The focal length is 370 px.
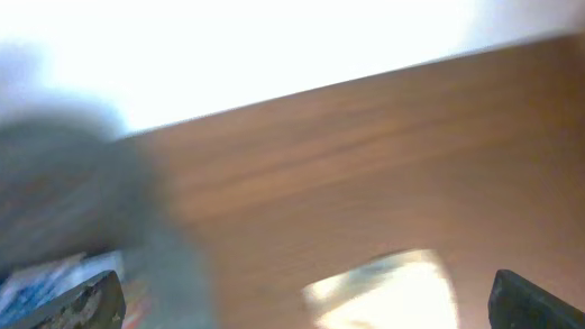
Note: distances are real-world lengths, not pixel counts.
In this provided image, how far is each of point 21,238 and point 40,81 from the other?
0.203 m

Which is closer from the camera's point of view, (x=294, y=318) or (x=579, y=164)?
(x=294, y=318)

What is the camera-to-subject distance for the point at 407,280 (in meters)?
0.427

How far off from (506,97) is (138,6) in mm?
507

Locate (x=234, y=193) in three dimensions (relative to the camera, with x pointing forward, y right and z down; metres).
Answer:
(0.501, -0.078, 0.039)

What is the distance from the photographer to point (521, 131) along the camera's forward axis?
51.0cm

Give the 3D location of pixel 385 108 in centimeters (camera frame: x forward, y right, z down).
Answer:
(53.3, 13.9, -8.3)

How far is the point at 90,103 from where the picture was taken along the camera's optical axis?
45.4 cm

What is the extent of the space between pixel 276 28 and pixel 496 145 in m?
0.349

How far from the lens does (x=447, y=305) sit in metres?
0.437

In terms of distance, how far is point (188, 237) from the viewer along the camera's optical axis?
1.587 ft

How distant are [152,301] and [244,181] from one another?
18.3 cm

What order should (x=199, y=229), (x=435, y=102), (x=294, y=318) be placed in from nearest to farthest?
(x=294, y=318) < (x=199, y=229) < (x=435, y=102)

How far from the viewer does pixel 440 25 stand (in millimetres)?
477

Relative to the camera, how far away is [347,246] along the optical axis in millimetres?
468

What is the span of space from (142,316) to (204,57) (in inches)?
12.22

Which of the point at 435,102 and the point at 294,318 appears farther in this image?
the point at 435,102

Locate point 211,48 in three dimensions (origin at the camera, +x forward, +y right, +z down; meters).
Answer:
(0.415, -0.091, -0.131)

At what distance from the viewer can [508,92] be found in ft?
1.751

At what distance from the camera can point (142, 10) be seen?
0.347 meters

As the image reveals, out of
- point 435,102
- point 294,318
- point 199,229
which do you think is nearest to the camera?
point 294,318

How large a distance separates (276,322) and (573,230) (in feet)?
1.318
